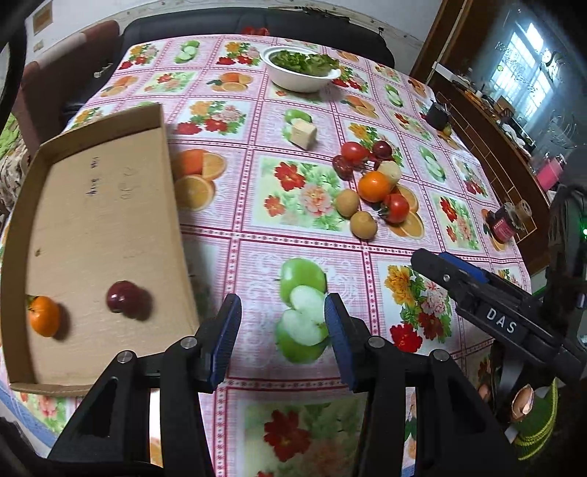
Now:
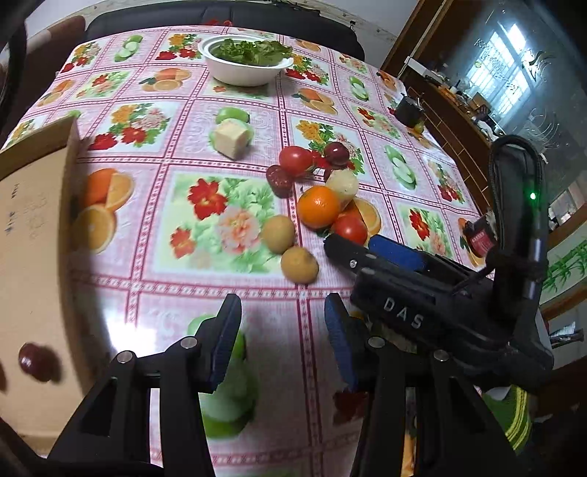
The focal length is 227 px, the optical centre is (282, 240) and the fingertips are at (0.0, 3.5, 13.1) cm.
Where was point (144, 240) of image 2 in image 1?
[242, 202]
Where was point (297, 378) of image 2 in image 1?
[363, 310]
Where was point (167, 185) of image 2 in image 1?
[255, 164]
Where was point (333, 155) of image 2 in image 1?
[379, 151]
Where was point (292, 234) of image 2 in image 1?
[357, 205]
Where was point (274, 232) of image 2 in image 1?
[345, 200]
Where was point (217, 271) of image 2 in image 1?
[303, 227]
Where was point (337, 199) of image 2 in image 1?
[387, 182]
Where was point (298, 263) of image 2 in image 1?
[364, 222]
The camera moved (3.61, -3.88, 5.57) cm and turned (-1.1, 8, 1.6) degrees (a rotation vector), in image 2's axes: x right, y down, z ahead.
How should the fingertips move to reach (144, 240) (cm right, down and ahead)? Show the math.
Same point in image 1: (242, 202)
Lens distortion: too large to triangulate
Estimated depth ≈ 14.9 cm
Right of the camera ≈ -10.4 cm
Down from the camera ≈ 0.0 cm
Offset = (right, down, depth) - fingertips = (-10.4, 0.0, 14.9) - (0.0, 3.5, 13.1) = (-10.4, -3.5, 1.8) cm
Would closing now pinch that exact spot? no
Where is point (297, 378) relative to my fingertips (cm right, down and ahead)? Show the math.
Same point in image 1: (363, 310)
Lens distortion: too large to triangulate
Estimated depth ≈ 13.5 cm
Right of the camera ≈ 1.0 cm
Down from the camera ≈ 9.5 cm
Offset = (right, down, depth) - fingertips = (1.0, 9.5, 13.5) - (0.0, 3.5, 13.1) = (1.0, 6.0, 0.4) cm
Would closing now pinch that exact spot? no
